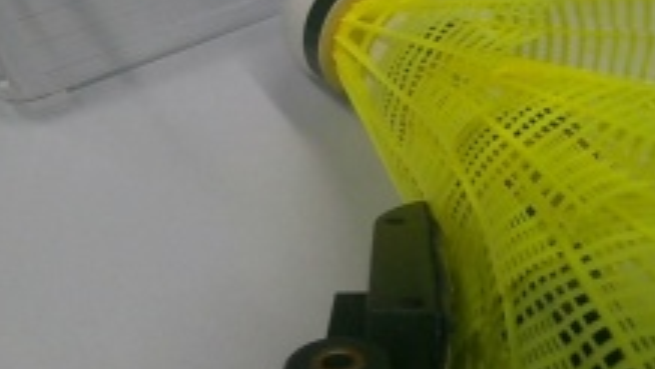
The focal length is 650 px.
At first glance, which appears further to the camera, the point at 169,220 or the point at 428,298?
the point at 169,220

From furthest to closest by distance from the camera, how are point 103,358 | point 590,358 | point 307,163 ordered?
point 307,163, point 103,358, point 590,358

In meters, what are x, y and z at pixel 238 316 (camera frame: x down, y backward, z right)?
(0.025, -0.126, -0.016)

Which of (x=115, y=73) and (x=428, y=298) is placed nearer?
(x=428, y=298)

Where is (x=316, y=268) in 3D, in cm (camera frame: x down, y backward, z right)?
(1.7, -13.2, -0.2)

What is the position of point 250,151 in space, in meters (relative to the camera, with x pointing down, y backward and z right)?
(-0.007, -0.150, -0.016)

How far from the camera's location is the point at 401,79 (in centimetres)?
11.2

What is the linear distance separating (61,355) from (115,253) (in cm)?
2.2

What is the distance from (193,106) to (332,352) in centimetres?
10.0

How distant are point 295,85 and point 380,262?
8.7cm

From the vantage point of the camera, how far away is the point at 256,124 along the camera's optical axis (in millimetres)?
154

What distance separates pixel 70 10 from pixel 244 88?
5.4cm

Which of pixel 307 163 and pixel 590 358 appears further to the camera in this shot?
pixel 307 163

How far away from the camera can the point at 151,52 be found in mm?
169

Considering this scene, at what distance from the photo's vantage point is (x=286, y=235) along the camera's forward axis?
0.136 meters

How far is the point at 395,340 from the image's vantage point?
0.238 feet

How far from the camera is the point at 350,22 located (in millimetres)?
127

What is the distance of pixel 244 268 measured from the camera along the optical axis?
133 millimetres

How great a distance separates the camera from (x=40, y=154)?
152 mm

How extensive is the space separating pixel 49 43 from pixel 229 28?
43 mm

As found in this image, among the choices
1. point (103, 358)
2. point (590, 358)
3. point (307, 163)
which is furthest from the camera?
point (307, 163)

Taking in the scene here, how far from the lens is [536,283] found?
2.93 inches

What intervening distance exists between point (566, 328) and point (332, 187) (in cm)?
8.0
